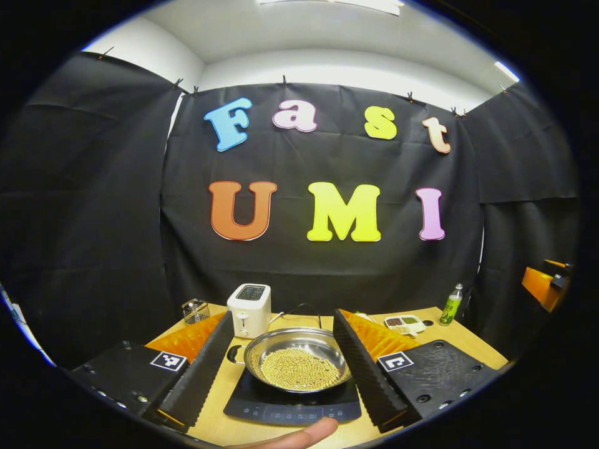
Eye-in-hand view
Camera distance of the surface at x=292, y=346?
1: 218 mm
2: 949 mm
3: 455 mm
3
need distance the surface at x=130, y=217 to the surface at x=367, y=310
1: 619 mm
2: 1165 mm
2
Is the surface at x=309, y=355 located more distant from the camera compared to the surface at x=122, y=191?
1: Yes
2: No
2
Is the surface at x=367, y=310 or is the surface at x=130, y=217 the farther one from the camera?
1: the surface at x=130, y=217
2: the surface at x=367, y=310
2
